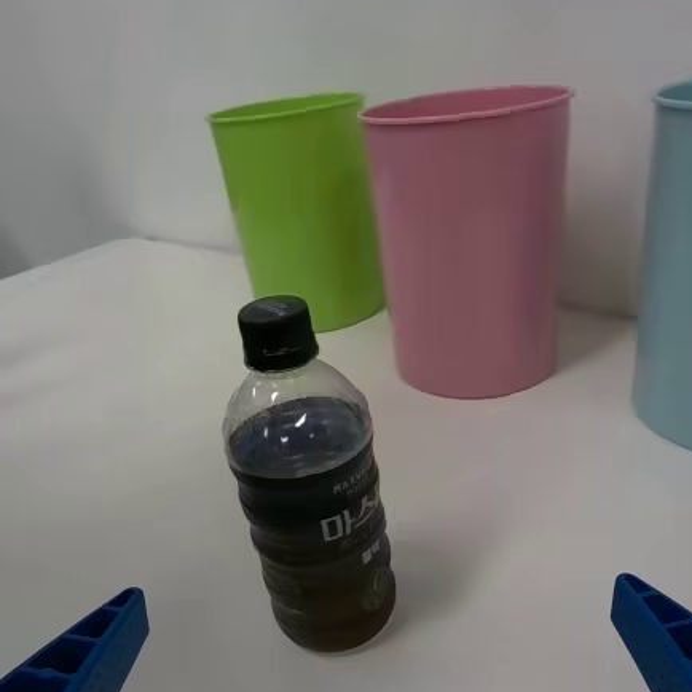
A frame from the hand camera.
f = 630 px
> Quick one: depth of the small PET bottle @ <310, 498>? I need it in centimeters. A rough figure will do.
27
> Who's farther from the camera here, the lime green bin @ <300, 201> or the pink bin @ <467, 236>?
lime green bin
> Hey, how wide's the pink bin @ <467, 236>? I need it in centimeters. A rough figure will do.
14
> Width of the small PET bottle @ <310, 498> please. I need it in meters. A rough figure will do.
0.06
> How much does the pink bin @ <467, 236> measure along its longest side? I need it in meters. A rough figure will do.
0.26
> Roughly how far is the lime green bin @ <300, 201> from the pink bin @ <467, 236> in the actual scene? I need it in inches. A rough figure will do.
9
